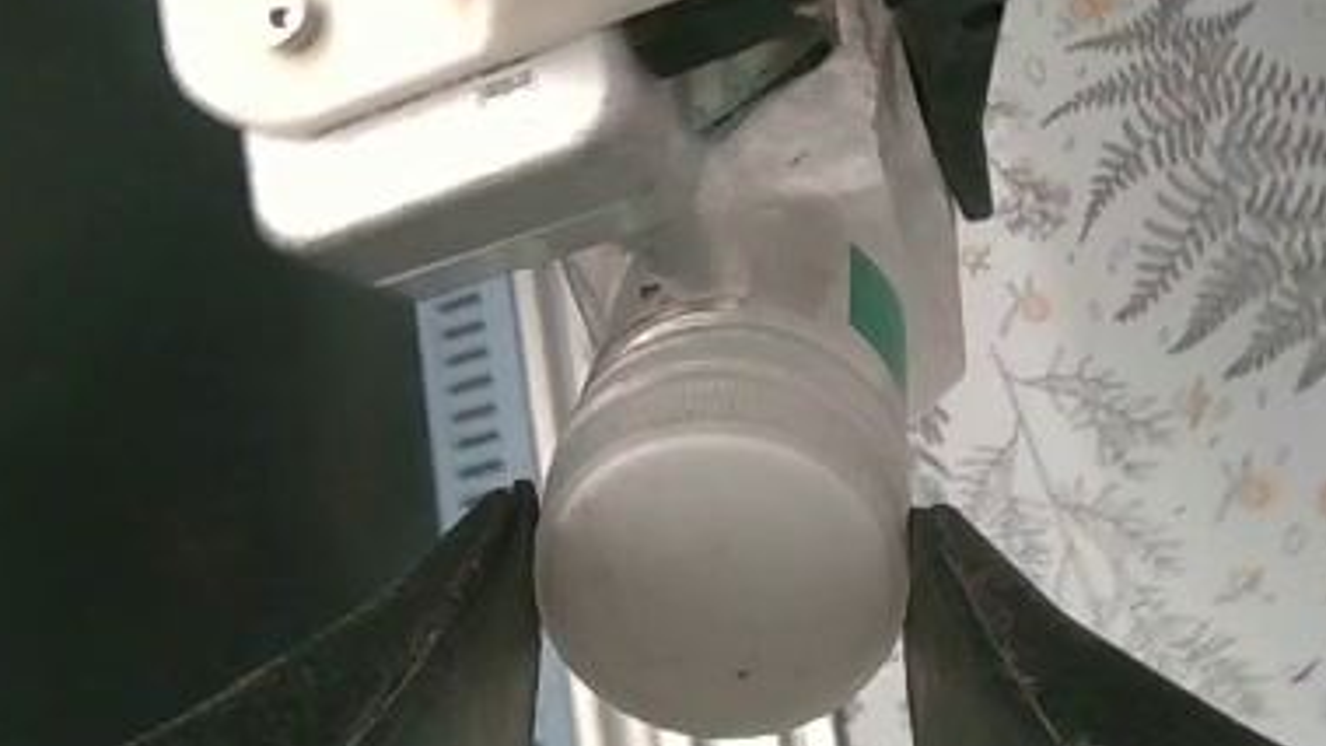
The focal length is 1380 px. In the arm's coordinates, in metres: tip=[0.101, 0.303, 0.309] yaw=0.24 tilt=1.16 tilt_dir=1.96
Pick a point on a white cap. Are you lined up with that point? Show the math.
White cap: at (711, 530)
Going straight down, the gripper lands at: (729, 525)
Gap right in the picture ≈ 0.002 m
Gap up in the picture ≈ -0.003 m
Picture right, in the arm's axes = (cos(yaw), sin(yaw)) = (cos(0.24), sin(0.24)) = (0.971, 0.238)
Picture up, in the arm's axes = (-sin(yaw), cos(yaw)) = (-0.238, 0.971)
Move = gap right × picture right + gap up × picture up = 0.002 × (0.971, 0.238) + (-0.003) × (-0.238, 0.971) = (0.003, -0.002) m
New position = tip + move = (0.101, 0.303) + (0.003, -0.002) = (0.104, 0.301) m
Distance to move = √(0.003² + (-0.002)²) = 0.004 m
Lined up (within 0.02 m)? 0.004 < 0.02, so yes
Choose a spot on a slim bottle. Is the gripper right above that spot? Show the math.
Slim bottle: at (851, 257)
Going straight down, the gripper lands at: (729, 525)
Gap right in the picture ≈ 0.007 m
Gap up in the picture ≈ 0.040 m
Picture right, in the arm's axes = (cos(yaw), sin(yaw)) = (cos(0.24), sin(0.24)) = (0.971, 0.238)
Picture up, in the arm's axes = (-sin(yaw), cos(yaw)) = (-0.238, 0.971)
Move = gap right × picture right + gap up × picture up = 0.007 × (0.971, 0.238) + 0.040 × (-0.238, 0.971) = (-0.003, 0.041) m
New position = tip + move = (0.101, 0.303) + (-0.003, 0.041) = (0.098, 0.344) m
Distance to move = √((-0.003)² + 0.041²) = 0.041 m
Lined up (within 0.02 m)? 0.041 ≥ 0.02, so no
